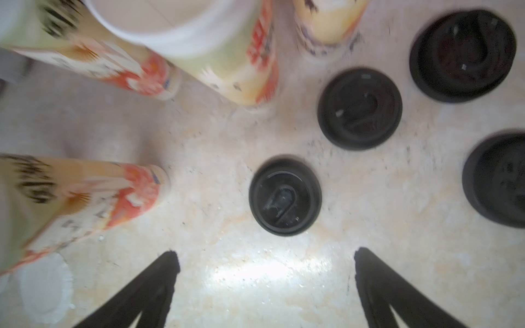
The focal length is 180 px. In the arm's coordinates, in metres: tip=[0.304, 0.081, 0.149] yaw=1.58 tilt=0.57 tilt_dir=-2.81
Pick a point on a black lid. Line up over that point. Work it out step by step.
Black lid: pixel (285, 188)
Going straight down, the gripper lands at: (285, 215)
Offset right in the picture ≈ -0.001 m
Offset up in the picture ≈ 0.030 m
Picture right, in the arm's axes = (cos(yaw), sin(yaw)) = (cos(1.58), sin(1.58)) = (-0.009, 1.000)
Picture up, in the arm's axes = (-sin(yaw), cos(yaw)) = (-1.000, -0.009)
Move = offset right · picture right + offset up · picture up = -0.001 · (-0.009, 1.000) + 0.030 · (-1.000, -0.009) = (-0.030, -0.001) m
New position = tip + move = (0.304, 0.081) + (-0.030, -0.001) = (0.274, 0.080) m
Length of the move = √((-0.030)² + (-0.001)²) = 0.030 m
Lined up before the move (within 0.02 m)? 0.030 ≥ 0.02, so no
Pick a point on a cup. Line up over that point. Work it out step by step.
Cup: pixel (64, 198)
Going straight down, the gripper lands at: (285, 215)
Offset right in the picture ≈ -0.158 m
Offset up in the picture ≈ 0.025 m
Picture right, in the arm's axes = (cos(yaw), sin(yaw)) = (cos(1.58), sin(1.58)) = (-0.009, 1.000)
Picture up, in the arm's axes = (-sin(yaw), cos(yaw)) = (-1.000, -0.009)
Move = offset right · picture right + offset up · picture up = -0.158 · (-0.009, 1.000) + 0.025 · (-1.000, -0.009) = (-0.024, -0.158) m
New position = tip + move = (0.304, 0.081) + (-0.024, -0.158) = (0.280, -0.077) m
Length of the move = √((-0.024)² + (-0.158)²) = 0.160 m
Lined up before the move (within 0.02 m)? 0.160 ≥ 0.02, so no
